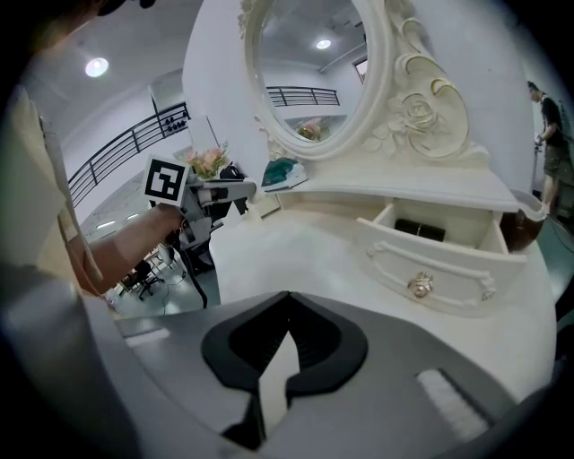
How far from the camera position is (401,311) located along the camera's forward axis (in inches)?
4.11

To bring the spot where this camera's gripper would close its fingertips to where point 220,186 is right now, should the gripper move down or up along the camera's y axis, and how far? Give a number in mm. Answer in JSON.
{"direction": "up", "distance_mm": 122}

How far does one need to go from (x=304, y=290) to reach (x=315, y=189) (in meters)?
0.222

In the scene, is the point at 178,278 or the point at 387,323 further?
the point at 178,278

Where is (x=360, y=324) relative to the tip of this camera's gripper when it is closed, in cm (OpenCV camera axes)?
(4.4, -0.2, -4.9)

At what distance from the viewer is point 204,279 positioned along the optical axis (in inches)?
72.43

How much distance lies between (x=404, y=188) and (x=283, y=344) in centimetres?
24.6

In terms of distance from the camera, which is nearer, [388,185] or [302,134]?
[388,185]

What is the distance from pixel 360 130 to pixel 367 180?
0.123 metres

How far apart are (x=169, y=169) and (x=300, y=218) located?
0.339 metres

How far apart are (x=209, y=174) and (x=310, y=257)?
1.635 feet

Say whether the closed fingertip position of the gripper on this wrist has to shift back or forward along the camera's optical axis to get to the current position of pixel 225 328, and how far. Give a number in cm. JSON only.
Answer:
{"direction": "back", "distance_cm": 5.3}

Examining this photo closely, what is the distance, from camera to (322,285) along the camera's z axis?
7.08 inches

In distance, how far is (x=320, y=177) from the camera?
1.263 feet

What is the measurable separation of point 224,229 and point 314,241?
0.487 metres

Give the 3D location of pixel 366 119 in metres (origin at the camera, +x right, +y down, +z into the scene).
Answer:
(0.155, -0.217, 0.209)

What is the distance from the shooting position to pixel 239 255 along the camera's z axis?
0.347 m

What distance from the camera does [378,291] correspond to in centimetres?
13.7

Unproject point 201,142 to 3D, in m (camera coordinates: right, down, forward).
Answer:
(-1.058, -1.021, 1.298)

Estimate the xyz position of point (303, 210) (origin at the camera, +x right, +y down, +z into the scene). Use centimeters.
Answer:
(4.8, -5.8, 45.9)

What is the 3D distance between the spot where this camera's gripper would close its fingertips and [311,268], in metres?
0.121

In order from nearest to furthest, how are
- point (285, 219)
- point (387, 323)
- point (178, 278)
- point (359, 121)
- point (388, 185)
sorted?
point (387, 323)
point (388, 185)
point (359, 121)
point (285, 219)
point (178, 278)

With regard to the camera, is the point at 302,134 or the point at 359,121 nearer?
the point at 359,121

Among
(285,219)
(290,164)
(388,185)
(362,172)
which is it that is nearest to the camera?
(388,185)

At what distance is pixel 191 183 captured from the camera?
17.8cm

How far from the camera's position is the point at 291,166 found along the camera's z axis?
1.277 ft

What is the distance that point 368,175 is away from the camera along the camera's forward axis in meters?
0.246
